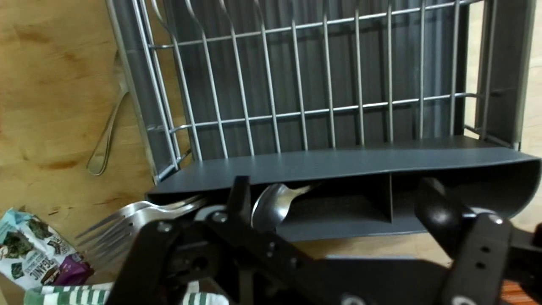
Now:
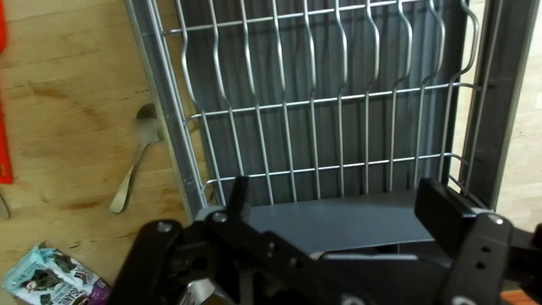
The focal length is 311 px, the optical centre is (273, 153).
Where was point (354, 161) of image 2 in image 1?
[347, 103]
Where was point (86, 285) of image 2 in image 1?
[59, 255]
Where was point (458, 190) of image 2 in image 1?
[476, 138]
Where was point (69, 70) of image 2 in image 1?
[52, 12]
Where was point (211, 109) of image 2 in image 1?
[185, 39]
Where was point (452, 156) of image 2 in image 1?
[466, 97]
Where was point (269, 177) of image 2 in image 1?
[249, 122]
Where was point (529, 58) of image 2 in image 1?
out of view
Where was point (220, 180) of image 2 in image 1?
[195, 126]
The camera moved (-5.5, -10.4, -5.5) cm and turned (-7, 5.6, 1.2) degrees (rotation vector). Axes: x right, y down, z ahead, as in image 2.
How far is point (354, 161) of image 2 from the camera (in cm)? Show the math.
Same point in image 1: (347, 103)
Lens distortion: small
With the camera's turn undone = (347, 103) rotated by (7, -5.6, -1.2) degrees = (316, 63)
Shift in y = 63 - 161 = -98 px
Pixels from centre = 63 - 153 = -90 px
Depth = (focal length × move down - pixels from centre × move ahead) / shift = (311 × (-10.4) - (-90) × (-5.5)) / (-98) = (-3234.4 - 495) / (-98) = -3729.4 / (-98) = 38.1 cm
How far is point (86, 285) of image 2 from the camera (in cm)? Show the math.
Same point in image 1: (59, 255)
Lens distortion: small
With the camera's turn undone = (59, 255) rotated by (7, -5.6, -1.2) degrees = (21, 225)
Shift in x = 21 - 86 = -65 px
Pixels from centre = 21 - 273 = -252 px
Depth = (focal length × move right - pixels from centre × move ahead) / shift = (311 × (-5.5) - (-252) × (-5.5)) / (-65) = (-1710.5 - 1386) / (-65) = -3096.5 / (-65) = 47.6 cm
